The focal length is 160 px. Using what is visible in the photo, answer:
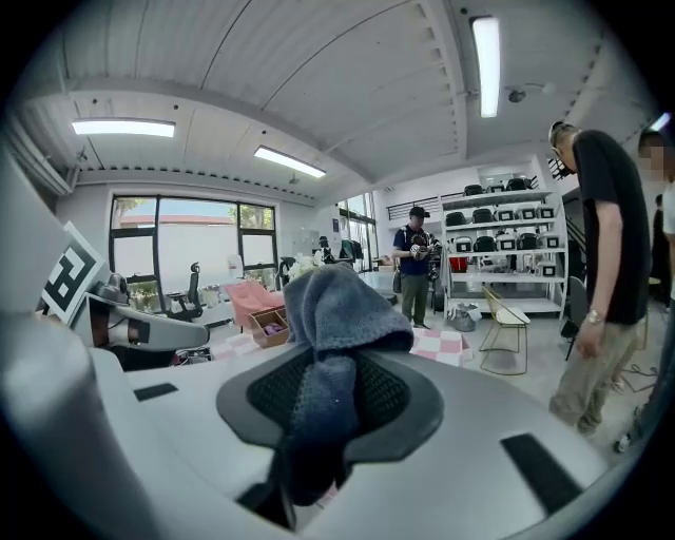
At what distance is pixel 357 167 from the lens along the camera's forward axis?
2778 mm

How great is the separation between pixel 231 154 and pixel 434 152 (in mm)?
3496

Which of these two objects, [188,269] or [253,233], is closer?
[188,269]

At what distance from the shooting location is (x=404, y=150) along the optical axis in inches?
90.92

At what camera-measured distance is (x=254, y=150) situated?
201.6 centimetres

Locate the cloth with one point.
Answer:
[340, 306]

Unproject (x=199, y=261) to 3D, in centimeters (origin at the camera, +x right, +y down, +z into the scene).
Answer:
(-271.2, -11.3, 263.3)

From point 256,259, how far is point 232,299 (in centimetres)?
186.3

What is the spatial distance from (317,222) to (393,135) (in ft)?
10.261

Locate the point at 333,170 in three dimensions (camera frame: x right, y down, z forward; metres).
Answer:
(-0.029, -1.980, 2.981)

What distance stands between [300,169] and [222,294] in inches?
110.39

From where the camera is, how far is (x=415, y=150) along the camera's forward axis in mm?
2283

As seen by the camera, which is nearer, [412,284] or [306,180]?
[412,284]

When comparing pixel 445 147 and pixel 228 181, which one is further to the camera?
pixel 228 181

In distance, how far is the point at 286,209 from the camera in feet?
12.669

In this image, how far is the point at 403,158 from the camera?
257.4 centimetres

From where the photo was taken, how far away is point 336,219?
5311mm

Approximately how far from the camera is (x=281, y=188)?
139.70 inches
